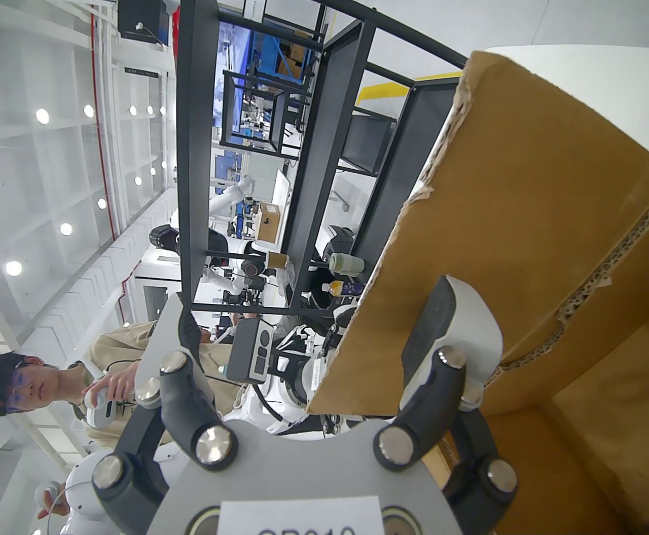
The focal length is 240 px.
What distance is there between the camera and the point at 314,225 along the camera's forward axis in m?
0.687

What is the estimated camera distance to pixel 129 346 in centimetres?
81.6

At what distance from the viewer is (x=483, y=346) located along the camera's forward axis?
0.079 m

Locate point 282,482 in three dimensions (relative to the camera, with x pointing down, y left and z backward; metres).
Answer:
(0.052, 0.009, -0.059)

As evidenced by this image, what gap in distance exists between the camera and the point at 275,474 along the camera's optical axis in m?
0.060

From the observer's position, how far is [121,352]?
31.06 inches

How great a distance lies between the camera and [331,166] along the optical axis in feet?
2.021

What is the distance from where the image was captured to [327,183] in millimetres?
637

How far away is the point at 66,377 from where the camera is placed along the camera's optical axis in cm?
77.3

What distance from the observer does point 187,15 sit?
0.395 m

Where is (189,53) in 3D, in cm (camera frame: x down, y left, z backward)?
(-41.5, 24.8, -43.5)
